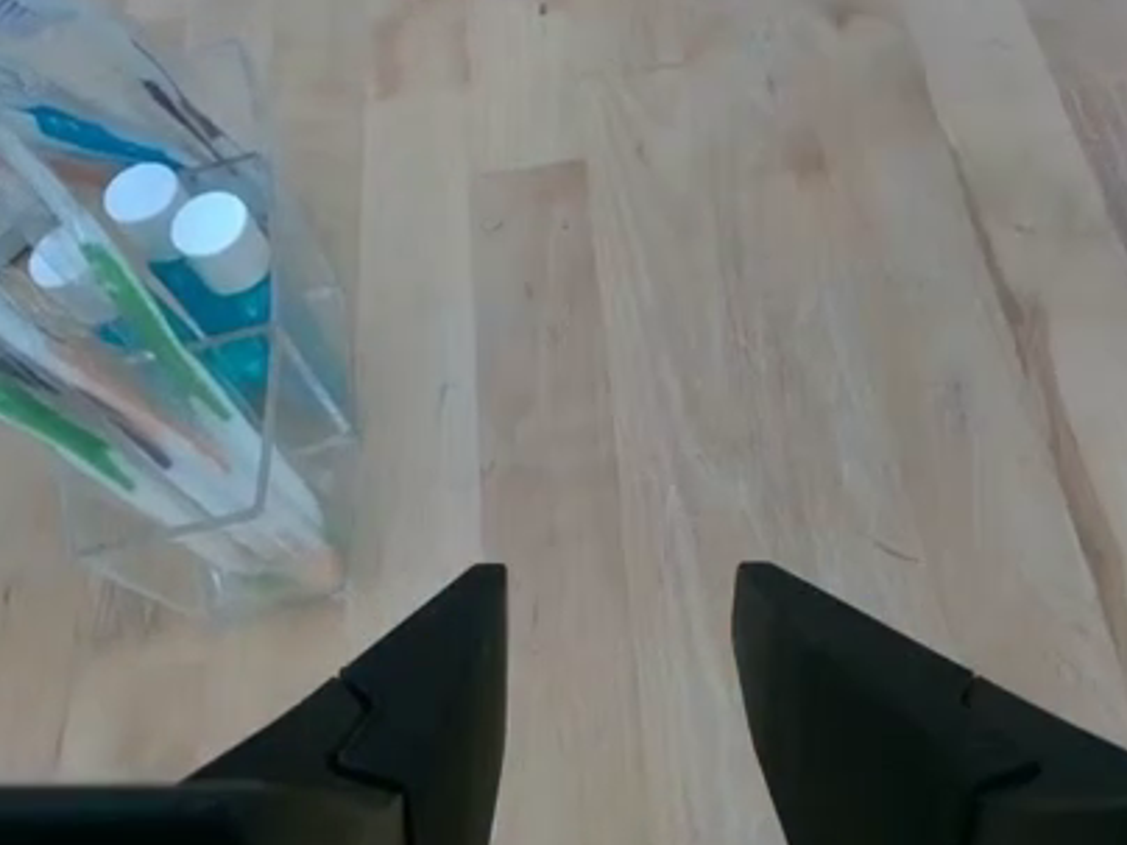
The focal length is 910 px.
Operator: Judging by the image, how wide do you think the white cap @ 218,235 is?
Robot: To grasp the white cap @ 218,235, the gripper must open about 2.1cm.
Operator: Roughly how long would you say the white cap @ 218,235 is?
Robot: The real-world length of the white cap @ 218,235 comes to approximately 3.0cm.
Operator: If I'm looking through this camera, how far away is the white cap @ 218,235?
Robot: In camera coordinates, the white cap @ 218,235 has a depth of 25.4cm.
